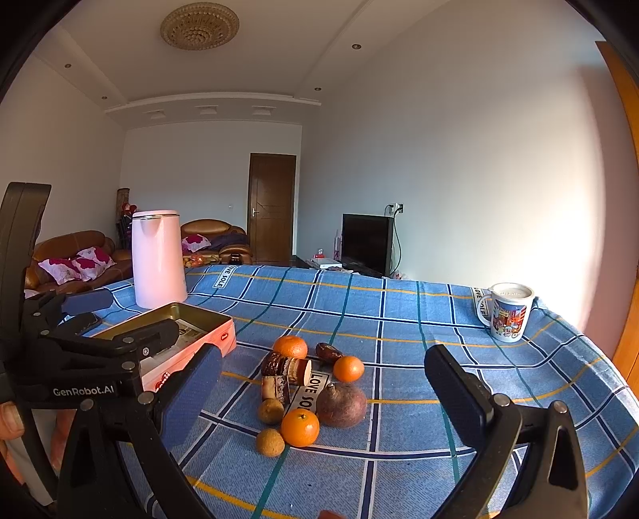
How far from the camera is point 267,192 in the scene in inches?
168.89

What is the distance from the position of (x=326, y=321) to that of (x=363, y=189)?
2.070m

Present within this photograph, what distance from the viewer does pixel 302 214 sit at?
4.252 meters

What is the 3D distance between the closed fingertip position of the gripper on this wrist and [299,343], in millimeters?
200

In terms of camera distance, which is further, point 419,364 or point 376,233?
point 376,233

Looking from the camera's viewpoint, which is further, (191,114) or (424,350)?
(191,114)

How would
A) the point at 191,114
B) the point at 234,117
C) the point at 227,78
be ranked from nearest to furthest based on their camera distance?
the point at 227,78 → the point at 191,114 → the point at 234,117

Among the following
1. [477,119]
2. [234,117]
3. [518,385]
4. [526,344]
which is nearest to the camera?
[518,385]

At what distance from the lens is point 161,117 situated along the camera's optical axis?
2894 millimetres

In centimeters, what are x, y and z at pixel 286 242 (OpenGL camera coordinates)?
(-68.0, 62.0, -466.6)

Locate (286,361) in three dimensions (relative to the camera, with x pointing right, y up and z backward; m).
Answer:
(-0.042, -0.102, -0.276)

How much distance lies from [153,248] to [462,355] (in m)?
0.616

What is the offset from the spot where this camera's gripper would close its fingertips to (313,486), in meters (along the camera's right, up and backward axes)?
(-0.008, -0.132, -0.012)

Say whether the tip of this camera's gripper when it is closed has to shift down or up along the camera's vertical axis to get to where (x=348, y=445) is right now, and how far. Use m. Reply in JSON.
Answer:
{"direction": "down", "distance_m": 0.121}

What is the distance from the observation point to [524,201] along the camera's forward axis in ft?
2.743

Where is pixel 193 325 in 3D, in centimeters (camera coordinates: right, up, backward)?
(-22.7, -8.8, -38.6)

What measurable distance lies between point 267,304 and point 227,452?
36.3cm

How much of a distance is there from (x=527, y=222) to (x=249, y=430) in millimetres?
1293

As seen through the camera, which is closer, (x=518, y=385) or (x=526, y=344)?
(x=518, y=385)

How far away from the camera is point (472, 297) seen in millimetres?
481

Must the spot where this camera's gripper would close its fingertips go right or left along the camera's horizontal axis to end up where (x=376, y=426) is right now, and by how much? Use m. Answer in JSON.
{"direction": "right", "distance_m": 0.053}

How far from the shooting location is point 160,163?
130.52 inches

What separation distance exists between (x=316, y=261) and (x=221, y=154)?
9.683 feet

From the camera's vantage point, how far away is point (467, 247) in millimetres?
1221

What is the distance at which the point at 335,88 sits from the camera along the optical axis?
8.828 ft

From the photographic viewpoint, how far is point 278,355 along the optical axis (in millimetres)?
283

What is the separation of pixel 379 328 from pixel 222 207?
4220mm
